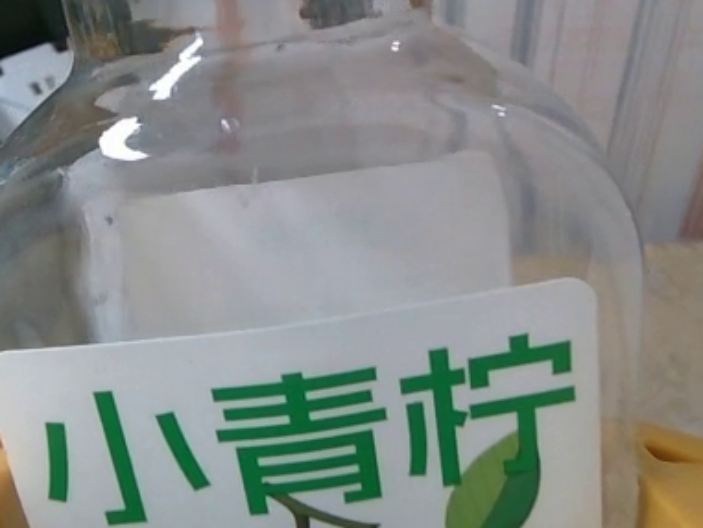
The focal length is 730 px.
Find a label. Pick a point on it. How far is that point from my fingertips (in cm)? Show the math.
Where the fingertips would meet: at (340, 446), depth ≈ 9.4 cm
Label: at (321, 484), depth ≈ 5.8 cm
Ahead = object depth − fingertip depth = 5.8 − 9.4 = -3.6 cm
Right of the fingertips ≈ -0.2 cm
Down from the fingertips ≈ -1.0 cm
Total distance = √(ahead² + right² + down²) = √((-3.6)² + (-0.2)² + (-1.0)²) = 3.7 cm
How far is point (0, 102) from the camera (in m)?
0.430
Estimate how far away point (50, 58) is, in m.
0.443
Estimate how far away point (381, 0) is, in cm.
6.4
